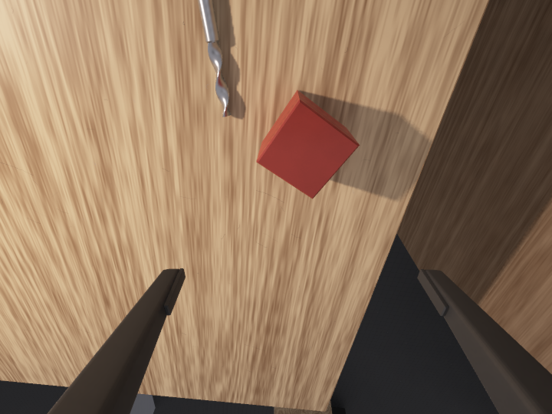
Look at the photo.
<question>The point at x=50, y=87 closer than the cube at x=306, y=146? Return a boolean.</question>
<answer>false</answer>
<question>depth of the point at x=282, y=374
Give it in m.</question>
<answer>0.400m</answer>
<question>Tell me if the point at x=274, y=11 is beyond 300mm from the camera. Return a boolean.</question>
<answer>false</answer>
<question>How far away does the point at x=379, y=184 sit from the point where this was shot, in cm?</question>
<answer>24.3cm</answer>
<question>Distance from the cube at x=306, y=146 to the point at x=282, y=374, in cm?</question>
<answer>36.4cm</answer>
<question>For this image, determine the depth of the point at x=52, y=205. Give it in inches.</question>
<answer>10.5in</answer>
